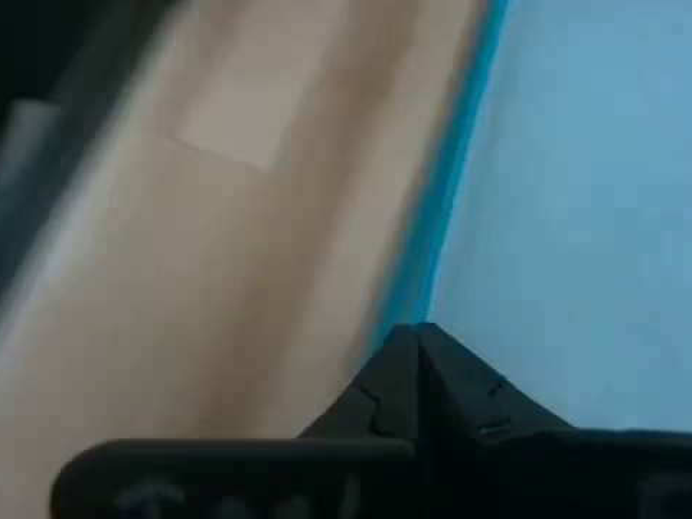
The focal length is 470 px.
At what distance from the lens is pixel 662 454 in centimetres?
3.4

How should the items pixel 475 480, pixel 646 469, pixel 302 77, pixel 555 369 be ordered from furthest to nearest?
pixel 302 77 → pixel 555 369 → pixel 475 480 → pixel 646 469

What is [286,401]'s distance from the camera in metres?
0.128

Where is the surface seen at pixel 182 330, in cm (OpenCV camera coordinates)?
(-4.6, 2.0, 13.4)

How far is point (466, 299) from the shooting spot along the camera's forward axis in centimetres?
13.6

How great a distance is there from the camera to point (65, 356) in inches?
5.19

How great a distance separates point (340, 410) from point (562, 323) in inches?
3.67

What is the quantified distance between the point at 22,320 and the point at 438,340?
0.385 feet

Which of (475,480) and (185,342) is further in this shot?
(185,342)

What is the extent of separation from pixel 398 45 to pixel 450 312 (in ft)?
0.304

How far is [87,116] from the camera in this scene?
0.501 feet

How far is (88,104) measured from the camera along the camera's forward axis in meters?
0.154

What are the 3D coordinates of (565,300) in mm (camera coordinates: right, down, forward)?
(65, 12, 135)

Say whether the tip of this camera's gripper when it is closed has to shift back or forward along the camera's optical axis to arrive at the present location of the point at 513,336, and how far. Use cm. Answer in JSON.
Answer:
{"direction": "forward", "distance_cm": 2.4}

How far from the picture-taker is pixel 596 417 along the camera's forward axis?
4.98 inches

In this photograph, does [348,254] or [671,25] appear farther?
[671,25]

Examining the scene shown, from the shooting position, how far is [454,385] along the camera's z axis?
0.075m

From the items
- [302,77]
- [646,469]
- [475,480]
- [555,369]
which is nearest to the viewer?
[646,469]

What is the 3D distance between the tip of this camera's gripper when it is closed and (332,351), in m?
0.030

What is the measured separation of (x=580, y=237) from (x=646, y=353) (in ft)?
0.126

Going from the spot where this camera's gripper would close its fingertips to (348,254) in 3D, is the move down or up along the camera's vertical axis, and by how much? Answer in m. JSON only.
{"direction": "up", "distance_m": 0.021}

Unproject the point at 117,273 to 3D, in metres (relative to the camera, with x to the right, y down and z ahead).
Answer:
(-0.066, 0.004, 0.138)

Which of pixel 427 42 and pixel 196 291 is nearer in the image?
pixel 196 291

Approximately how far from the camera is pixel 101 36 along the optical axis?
161 mm

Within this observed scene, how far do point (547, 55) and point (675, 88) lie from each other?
1.77 inches

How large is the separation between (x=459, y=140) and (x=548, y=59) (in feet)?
0.150

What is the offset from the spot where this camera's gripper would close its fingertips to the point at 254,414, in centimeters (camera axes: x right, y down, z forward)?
(-3.9, 2.3, 1.9)
